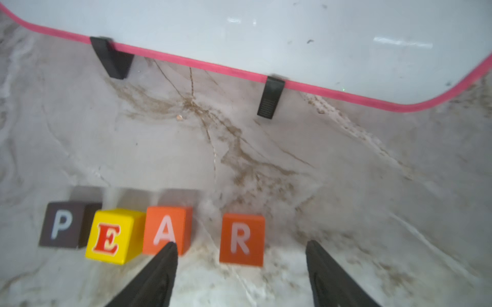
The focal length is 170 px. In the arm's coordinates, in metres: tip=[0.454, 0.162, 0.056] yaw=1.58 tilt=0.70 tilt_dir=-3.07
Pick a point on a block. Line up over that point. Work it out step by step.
Block: pixel (243, 227)
Where the gripper would land: (245, 240)
Error right in the image ≈ -0.001 m
Error up in the image ≈ 0.007 m
Image right, in the arm's axes = (cos(yaw), sin(yaw)) = (cos(1.58), sin(1.58)) = (-0.009, 1.000)
Image up, in the arm's axes = (-sin(yaw), cos(yaw)) = (-1.000, -0.009)
Move = error right × image right + error up × image up = -0.001 × (-0.009, 1.000) + 0.007 × (-1.000, -0.009) = (-0.007, -0.001) m
Target = tip + move = (0.454, 0.162) + (-0.007, -0.001) = (0.447, 0.161) m
Length of the move = √((-0.007)² + (-0.001)²) = 0.007 m
Lined up to begin with (within 0.02 m)? 0.007 < 0.02, so yes
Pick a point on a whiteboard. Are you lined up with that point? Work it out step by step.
Whiteboard: pixel (393, 51)
Where the gripper would land: (245, 240)
Error right in the image ≈ 0.088 m
Error up in the image ≈ 0.104 m
Image right, in the arm's axes = (cos(yaw), sin(yaw)) = (cos(1.58), sin(1.58)) = (-0.009, 1.000)
Image up, in the arm's axes = (-sin(yaw), cos(yaw)) = (-1.000, -0.009)
Move = error right × image right + error up × image up = 0.088 × (-0.009, 1.000) + 0.104 × (-1.000, -0.009) = (-0.105, 0.087) m
Target = tip + move = (0.454, 0.162) + (-0.105, 0.087) = (0.349, 0.249) m
Length of the move = √((-0.105)² + 0.087²) = 0.136 m
Lined up (within 0.02 m)? 0.136 ≥ 0.02, so no
